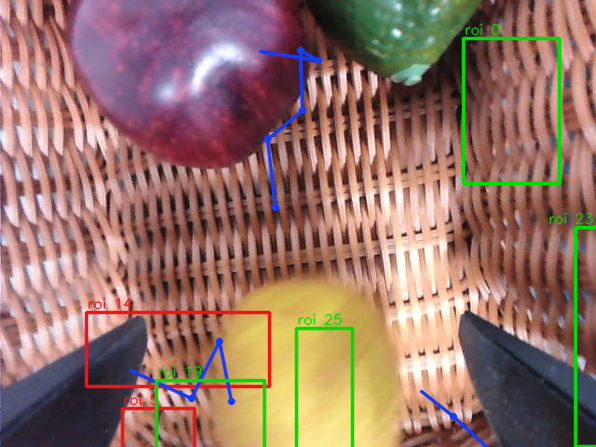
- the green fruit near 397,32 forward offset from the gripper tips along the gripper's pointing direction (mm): 15
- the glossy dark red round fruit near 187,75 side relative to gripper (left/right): left
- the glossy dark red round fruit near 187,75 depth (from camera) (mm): 100
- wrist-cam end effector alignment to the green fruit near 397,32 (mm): right by 23, up by 79
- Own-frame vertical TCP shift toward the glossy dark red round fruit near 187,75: up
